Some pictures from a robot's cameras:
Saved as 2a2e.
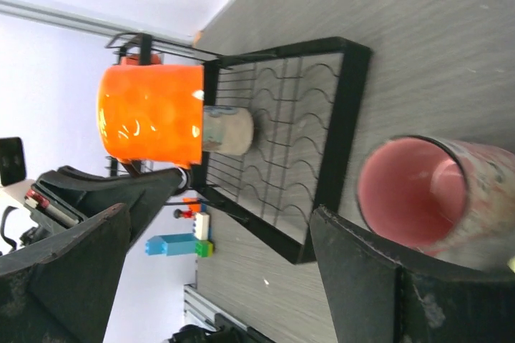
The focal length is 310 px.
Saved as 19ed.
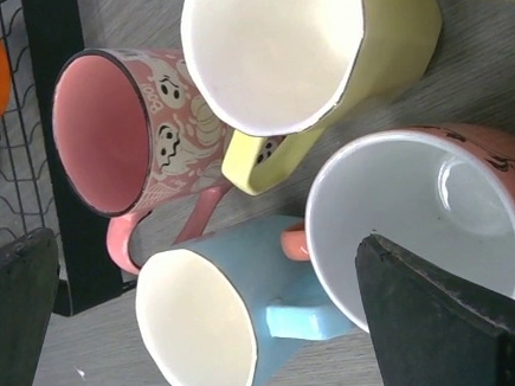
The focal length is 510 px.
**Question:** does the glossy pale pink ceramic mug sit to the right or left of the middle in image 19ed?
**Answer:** Left.

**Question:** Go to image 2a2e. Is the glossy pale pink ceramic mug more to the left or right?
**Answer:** Right.

